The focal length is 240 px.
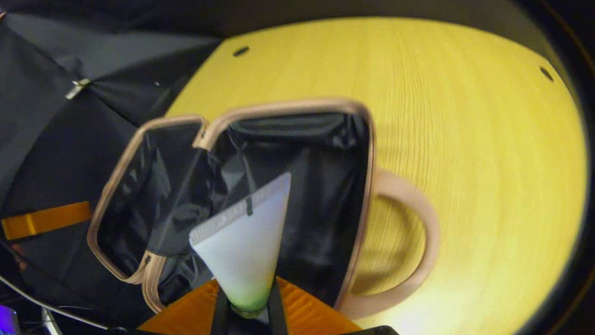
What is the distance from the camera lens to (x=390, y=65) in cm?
38.6

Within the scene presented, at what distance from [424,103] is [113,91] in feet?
2.96

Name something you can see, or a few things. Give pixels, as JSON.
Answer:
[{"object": "pale tube", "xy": [243, 245]}]

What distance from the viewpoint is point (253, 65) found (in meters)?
0.55

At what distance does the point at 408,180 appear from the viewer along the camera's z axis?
0.28m

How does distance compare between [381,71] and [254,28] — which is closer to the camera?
[381,71]

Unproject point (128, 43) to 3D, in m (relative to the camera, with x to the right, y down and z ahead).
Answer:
(-0.513, -0.490, 0.491)

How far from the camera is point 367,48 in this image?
0.43 m

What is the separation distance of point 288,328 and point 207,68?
77.9 centimetres

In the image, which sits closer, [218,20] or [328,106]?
[328,106]

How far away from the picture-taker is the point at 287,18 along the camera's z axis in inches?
21.20

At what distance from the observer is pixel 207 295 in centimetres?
10.2

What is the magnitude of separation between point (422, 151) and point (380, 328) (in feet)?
0.93

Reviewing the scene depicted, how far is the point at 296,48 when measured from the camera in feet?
1.69

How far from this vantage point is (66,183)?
50.1 cm

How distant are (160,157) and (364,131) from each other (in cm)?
37.4

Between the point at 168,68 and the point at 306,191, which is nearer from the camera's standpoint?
the point at 306,191

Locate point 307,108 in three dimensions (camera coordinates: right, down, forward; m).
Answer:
(0.015, -0.086, 0.289)
